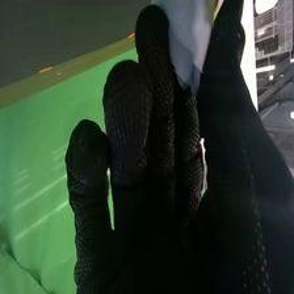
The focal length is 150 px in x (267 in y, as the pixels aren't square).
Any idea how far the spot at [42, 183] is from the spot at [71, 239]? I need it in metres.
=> 0.323 metres or so.
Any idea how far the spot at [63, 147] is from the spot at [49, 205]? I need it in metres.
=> 0.256 metres or so.
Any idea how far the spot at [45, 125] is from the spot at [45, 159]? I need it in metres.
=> 0.136 metres or so.
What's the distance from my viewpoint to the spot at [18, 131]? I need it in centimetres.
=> Its depth is about 96.2 centimetres.
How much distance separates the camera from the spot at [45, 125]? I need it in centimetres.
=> The camera is 102.1 centimetres from the spot at [45, 125].
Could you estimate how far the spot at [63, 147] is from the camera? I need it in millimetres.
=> Roughly 1086 millimetres.
